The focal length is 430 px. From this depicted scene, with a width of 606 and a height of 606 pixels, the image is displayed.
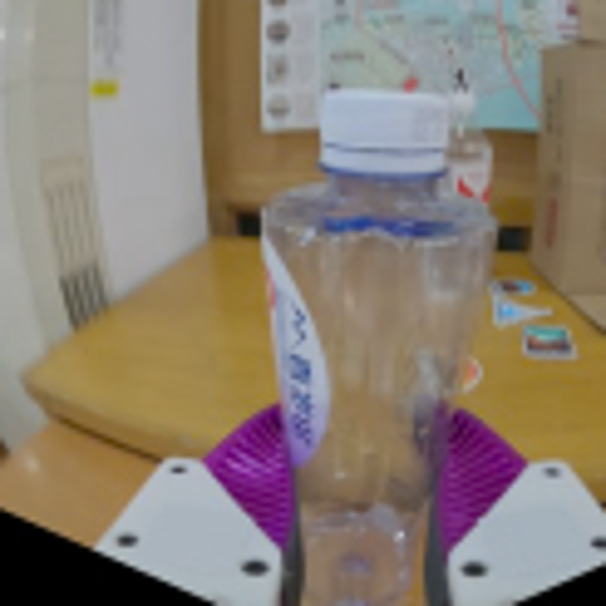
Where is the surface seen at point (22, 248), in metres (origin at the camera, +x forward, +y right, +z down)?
(0.429, -0.339, -0.047)

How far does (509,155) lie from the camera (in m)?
0.590

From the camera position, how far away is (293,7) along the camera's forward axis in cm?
58.1

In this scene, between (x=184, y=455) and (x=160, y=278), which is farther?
(x=160, y=278)

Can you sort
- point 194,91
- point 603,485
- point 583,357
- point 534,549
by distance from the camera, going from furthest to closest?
point 194,91, point 583,357, point 603,485, point 534,549

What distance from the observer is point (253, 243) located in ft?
2.298

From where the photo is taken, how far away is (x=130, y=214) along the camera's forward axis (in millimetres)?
542

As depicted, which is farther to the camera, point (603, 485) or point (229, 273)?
point (229, 273)

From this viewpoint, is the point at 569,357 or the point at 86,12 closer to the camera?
the point at 569,357

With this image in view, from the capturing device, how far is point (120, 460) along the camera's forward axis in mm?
330

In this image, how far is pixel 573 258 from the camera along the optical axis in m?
0.425

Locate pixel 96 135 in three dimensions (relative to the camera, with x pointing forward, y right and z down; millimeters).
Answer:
(451, -259, -189)

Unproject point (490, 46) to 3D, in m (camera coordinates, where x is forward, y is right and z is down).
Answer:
(0.519, 0.275, -0.381)

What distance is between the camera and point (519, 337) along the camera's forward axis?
38.3cm

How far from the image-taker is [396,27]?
0.551m

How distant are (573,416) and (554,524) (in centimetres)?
24.8

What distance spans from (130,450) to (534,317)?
16.44 inches

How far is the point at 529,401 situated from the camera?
11.67 inches

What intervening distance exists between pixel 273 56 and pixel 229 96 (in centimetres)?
10.9

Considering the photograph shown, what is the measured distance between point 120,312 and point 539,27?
28.05 inches

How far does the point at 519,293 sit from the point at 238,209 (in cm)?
52.4

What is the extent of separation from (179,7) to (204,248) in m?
0.391

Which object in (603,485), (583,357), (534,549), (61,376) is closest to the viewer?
(534,549)
